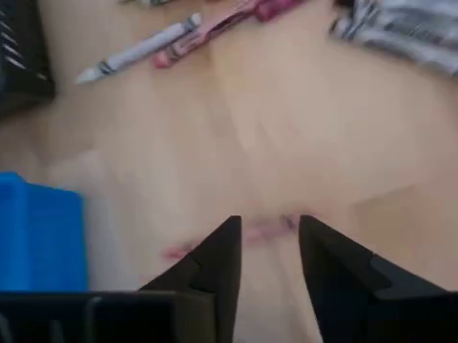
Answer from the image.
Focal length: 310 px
Distance from the fingertips to the dark red crayon at <265, 230>: 0.068 m.
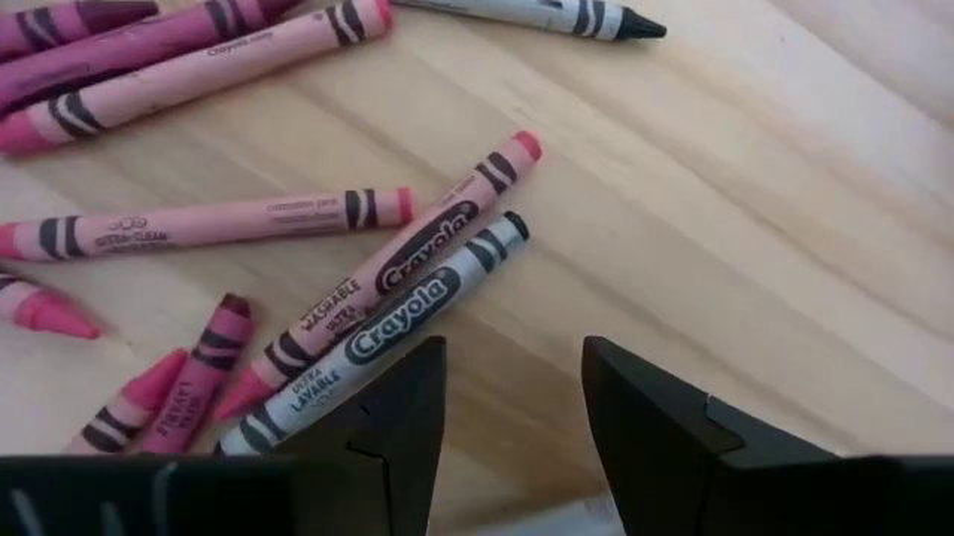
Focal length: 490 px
Distance from the fingertips to the grey crayon at <380, 331>: 0.032 m.
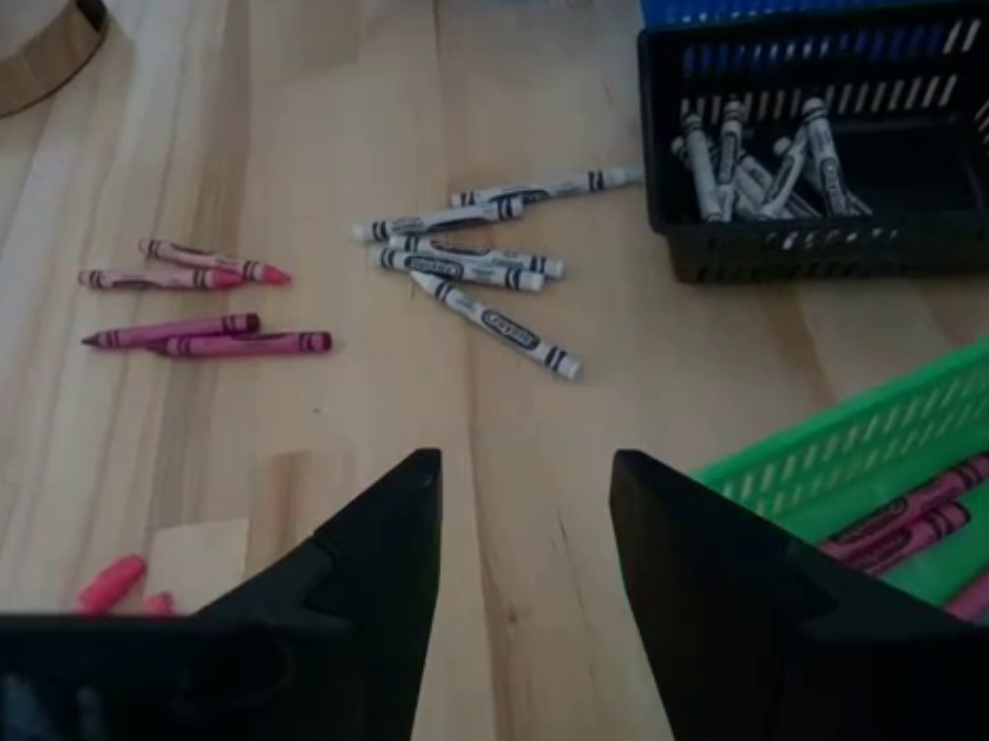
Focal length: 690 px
Distance from the fingertips to the green tray at <890, 435>: 0.164 m.
